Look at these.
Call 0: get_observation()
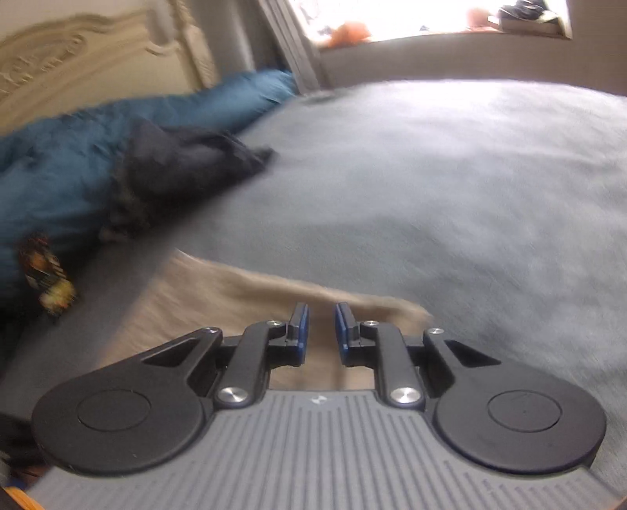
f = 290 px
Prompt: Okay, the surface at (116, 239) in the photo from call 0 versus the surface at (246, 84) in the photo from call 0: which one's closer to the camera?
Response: the surface at (116, 239) in the photo from call 0

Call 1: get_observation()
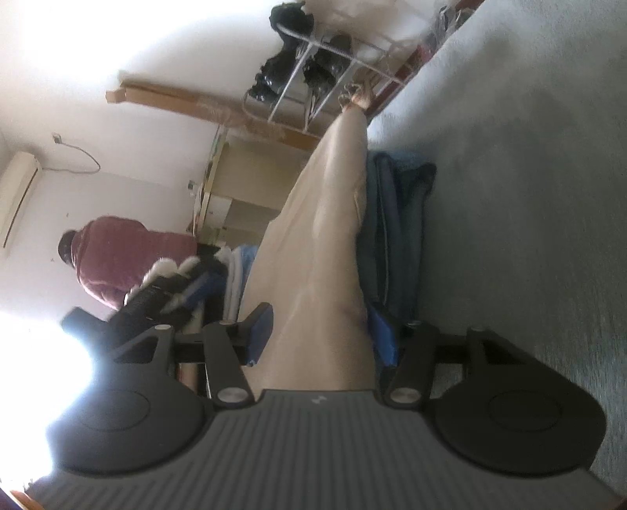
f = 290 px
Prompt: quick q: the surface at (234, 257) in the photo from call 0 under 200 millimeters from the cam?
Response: no

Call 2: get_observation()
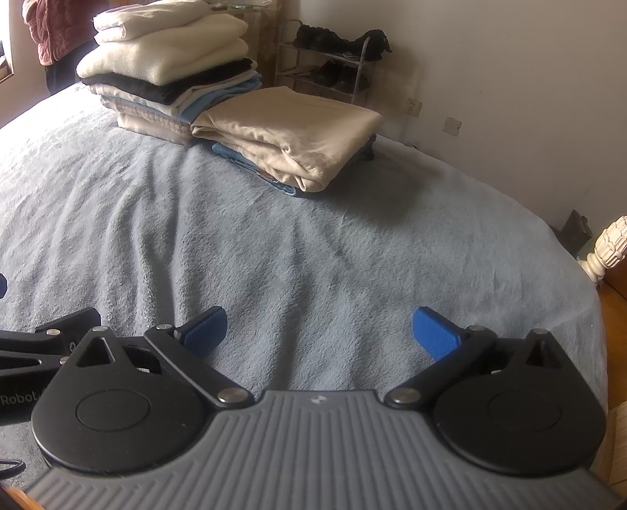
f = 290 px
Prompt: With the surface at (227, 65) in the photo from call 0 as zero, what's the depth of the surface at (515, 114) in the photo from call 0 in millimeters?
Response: around -982 millimeters

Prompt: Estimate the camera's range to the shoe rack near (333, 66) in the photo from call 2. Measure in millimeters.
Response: around 1383 millimeters

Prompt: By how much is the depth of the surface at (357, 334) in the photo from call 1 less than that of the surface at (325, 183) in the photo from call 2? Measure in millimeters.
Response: 168 millimeters

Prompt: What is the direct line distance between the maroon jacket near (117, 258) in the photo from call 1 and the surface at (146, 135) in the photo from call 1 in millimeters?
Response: around 1139 millimeters

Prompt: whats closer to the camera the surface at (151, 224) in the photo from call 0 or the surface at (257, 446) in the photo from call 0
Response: the surface at (257, 446) in the photo from call 0

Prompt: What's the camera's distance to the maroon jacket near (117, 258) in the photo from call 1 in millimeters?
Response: around 1510 millimeters

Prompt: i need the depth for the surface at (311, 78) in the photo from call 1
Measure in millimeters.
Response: around 1151 millimeters

